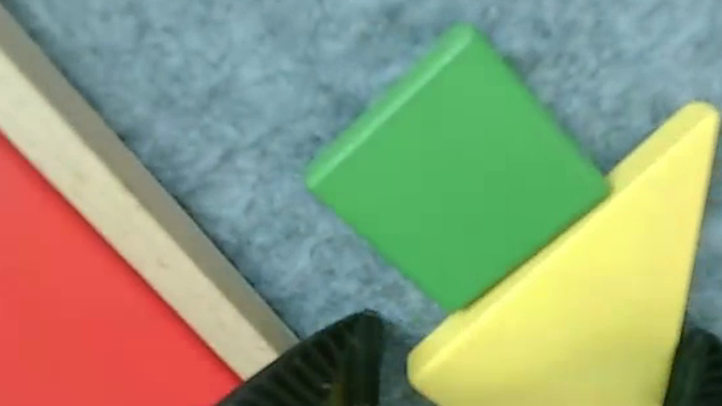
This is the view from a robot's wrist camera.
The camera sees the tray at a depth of 9.8 cm.
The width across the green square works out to 3.5 cm.
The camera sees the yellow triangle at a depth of 10.5 cm.
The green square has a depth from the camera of 9.1 cm.
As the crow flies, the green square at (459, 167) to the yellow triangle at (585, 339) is 4.0 cm.
